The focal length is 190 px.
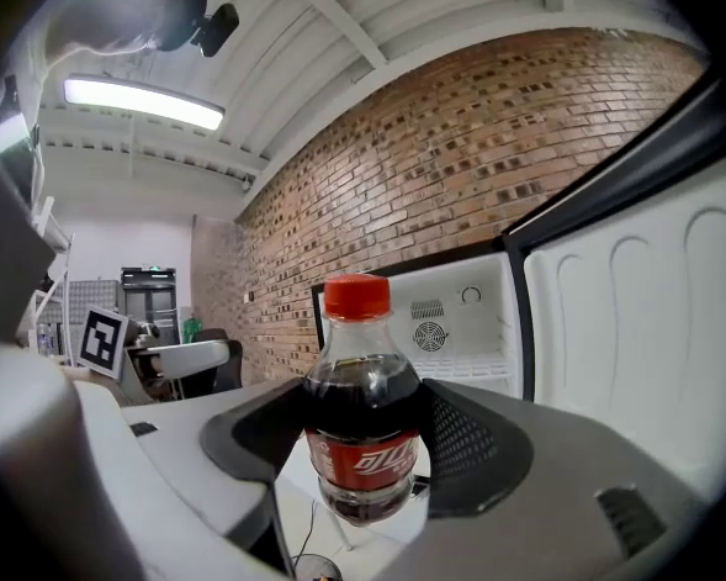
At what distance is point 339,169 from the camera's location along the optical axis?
1.014 m

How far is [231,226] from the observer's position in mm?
2139

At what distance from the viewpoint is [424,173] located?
727mm

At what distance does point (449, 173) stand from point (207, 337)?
2002mm

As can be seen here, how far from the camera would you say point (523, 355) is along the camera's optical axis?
206mm

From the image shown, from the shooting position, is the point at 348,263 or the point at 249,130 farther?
the point at 249,130

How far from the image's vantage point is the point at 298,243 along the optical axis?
124.8 centimetres

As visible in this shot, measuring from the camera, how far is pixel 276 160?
4.700 feet

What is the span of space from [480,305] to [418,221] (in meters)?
0.487

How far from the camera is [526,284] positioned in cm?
16.3

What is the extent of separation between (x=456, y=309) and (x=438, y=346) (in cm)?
11.0

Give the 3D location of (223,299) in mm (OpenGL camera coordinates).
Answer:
(-2038, -144, -2340)

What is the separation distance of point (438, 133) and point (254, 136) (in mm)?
1824

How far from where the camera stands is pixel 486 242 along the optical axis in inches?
9.49

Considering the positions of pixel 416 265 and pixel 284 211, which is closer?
pixel 416 265

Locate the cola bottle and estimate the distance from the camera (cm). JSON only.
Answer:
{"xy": [364, 426], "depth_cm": 7.9}

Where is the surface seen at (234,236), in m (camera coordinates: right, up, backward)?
(-1.645, 0.681, -2.033)

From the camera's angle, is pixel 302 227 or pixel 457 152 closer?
pixel 457 152
